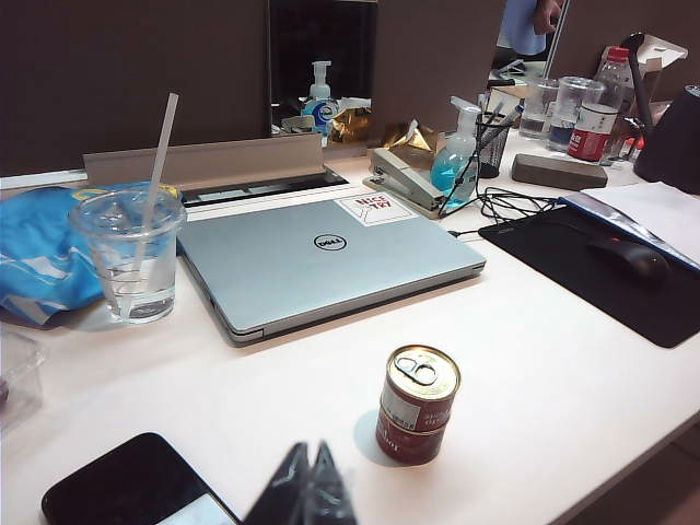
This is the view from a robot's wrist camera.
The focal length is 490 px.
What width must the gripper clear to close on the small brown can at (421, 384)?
About 4.8 cm across.
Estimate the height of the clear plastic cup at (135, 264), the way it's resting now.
Its top is 10.7 cm up.
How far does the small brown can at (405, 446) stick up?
Its top is 3.4 cm up.
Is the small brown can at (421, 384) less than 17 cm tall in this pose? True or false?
True
